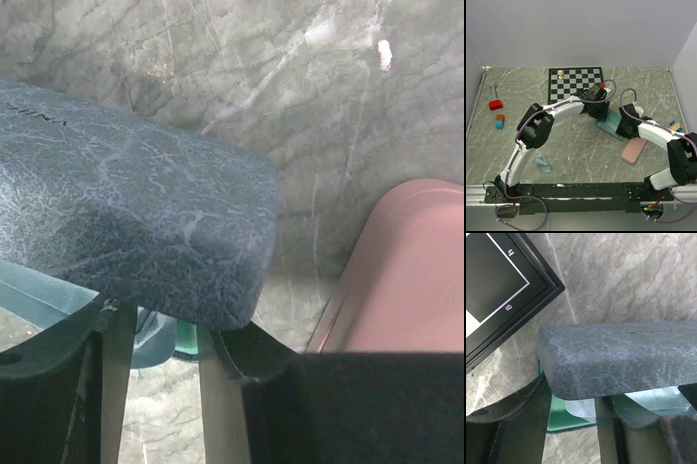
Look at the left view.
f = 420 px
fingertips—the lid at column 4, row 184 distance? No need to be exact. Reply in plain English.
From the fingertips, the distance to the lid at column 4, row 184 comes to 4 inches.
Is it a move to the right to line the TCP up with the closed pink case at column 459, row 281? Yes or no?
yes
